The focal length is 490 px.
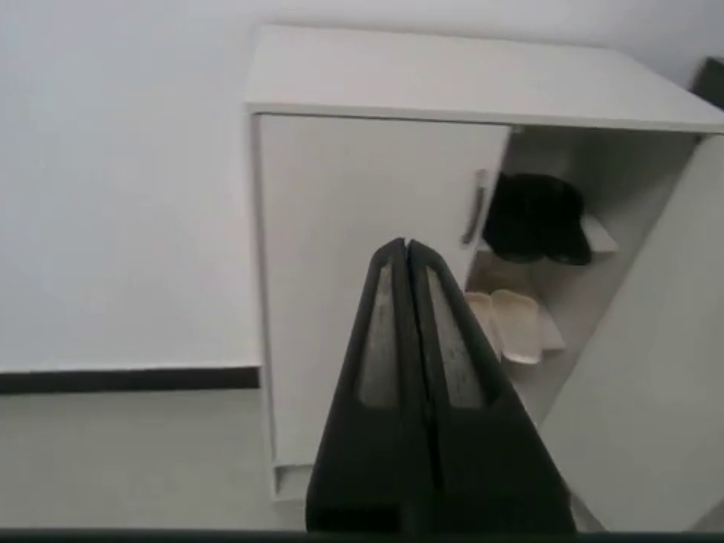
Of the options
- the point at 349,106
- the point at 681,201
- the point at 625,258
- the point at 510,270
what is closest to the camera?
the point at 349,106

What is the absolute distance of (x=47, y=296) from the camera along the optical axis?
0.80 m

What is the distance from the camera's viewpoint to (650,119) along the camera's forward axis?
443 millimetres

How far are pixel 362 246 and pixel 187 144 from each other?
32.8 centimetres

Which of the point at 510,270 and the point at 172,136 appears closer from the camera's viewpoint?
the point at 172,136

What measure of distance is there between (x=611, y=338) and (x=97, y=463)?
2.801ft

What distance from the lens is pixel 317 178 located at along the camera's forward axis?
0.43 m

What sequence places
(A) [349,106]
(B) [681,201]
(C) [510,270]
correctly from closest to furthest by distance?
(A) [349,106], (B) [681,201], (C) [510,270]

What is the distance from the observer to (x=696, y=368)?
0.54 m

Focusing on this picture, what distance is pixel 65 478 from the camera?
83.4 cm

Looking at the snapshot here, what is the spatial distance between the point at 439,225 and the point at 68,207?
21.45 inches

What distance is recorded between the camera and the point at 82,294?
81.0cm

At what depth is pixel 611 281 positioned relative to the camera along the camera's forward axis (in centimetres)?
63.7

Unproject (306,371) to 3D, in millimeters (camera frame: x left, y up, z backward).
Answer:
(68, -122, -601)

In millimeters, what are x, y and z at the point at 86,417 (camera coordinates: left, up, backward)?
(516, -273, -921)

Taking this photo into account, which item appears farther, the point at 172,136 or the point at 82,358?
the point at 82,358

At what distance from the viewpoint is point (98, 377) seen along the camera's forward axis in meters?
0.93

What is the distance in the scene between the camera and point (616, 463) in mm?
667

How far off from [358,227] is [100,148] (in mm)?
409

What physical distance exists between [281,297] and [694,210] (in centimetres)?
43.4

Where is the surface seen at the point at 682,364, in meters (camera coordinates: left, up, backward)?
(-0.359, -0.104, -0.549)

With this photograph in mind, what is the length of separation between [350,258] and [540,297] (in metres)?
0.46

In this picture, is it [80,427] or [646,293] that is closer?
[646,293]
